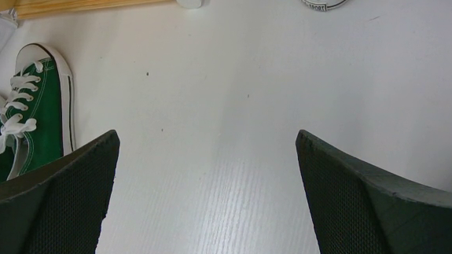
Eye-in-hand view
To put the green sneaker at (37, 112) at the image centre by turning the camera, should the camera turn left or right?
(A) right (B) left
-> B
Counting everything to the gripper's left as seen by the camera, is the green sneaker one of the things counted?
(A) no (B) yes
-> B
